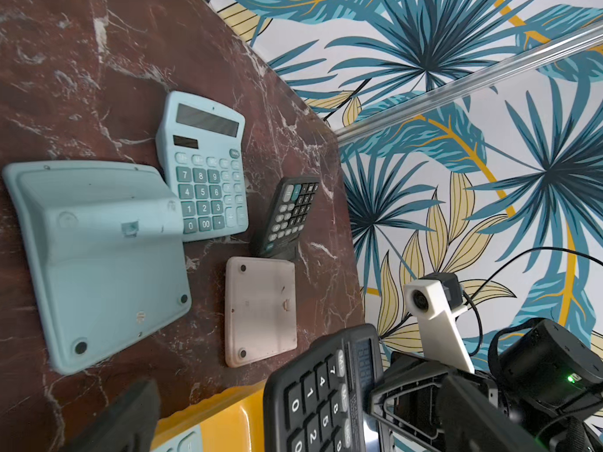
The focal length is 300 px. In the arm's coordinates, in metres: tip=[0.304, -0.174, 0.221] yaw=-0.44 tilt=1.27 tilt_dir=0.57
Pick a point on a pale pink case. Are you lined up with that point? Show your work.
Pale pink case: pixel (259, 280)
Going straight down, the gripper lands at: (14, 389)
Error right in the image ~ 0.203 m
Error up in the image ~ 0.116 m
Image right, in the arm's axes = (cos(yaw), sin(yaw)) = (cos(-0.44), sin(-0.44)) = (0.905, -0.426)
Image up, in the arm's axes = (-sin(yaw), cos(yaw)) = (0.426, 0.905)
Move = error right * image right + error up * image up = 0.203 * (0.905, -0.426) + 0.116 * (0.426, 0.905) = (0.233, 0.019) m
New position = tip + move = (0.304, -0.174) + (0.233, 0.019) = (0.537, -0.155) m
Length of the move = sqrt(0.233**2 + 0.019**2) = 0.234 m
Lined up (within 0.02 m)? 0.234 >= 0.02, so no
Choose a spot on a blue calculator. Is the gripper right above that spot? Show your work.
Blue calculator: pixel (200, 133)
Going straight down, the gripper lands at: (14, 389)
Error right in the image ~ 0.075 m
Error up in the image ~ 0.243 m
Image right, in the arm's axes = (cos(yaw), sin(yaw)) = (cos(-0.44), sin(-0.44)) = (0.905, -0.426)
Image up, in the arm's axes = (-sin(yaw), cos(yaw)) = (0.426, 0.905)
Move = error right * image right + error up * image up = 0.075 * (0.905, -0.426) + 0.243 * (0.426, 0.905) = (0.171, 0.188) m
New position = tip + move = (0.304, -0.174) + (0.171, 0.188) = (0.475, 0.014) m
Length of the move = sqrt(0.171**2 + 0.188**2) = 0.254 m
Lined up (within 0.02 m)? 0.254 >= 0.02, so no
